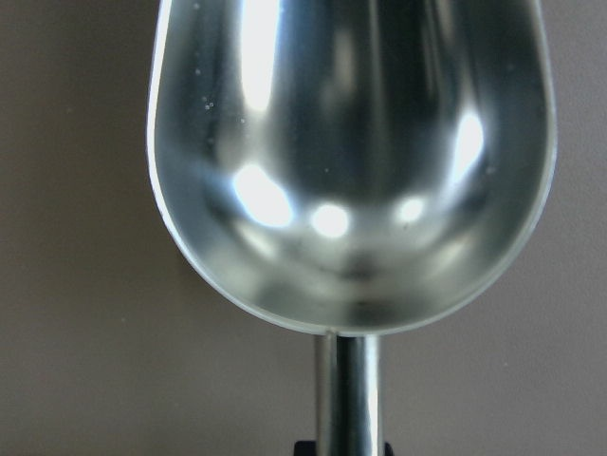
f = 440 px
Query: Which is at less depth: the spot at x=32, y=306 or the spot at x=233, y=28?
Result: spot at x=233, y=28
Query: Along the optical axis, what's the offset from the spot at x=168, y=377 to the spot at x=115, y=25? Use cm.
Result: -2.8
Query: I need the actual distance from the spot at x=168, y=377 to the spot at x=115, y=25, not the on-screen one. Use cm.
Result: 12.7
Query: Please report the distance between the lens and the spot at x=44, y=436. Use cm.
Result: 17.7
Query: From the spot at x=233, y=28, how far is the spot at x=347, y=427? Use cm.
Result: 10.1
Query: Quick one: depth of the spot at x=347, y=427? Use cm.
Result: 10.3
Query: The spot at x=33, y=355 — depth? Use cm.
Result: 16.9
